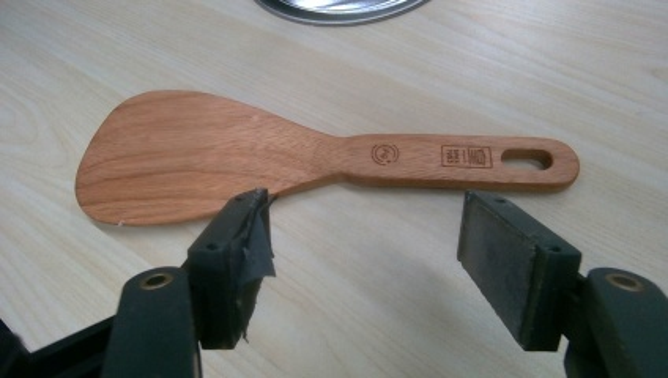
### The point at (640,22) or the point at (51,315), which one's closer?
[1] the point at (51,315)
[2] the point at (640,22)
[1]

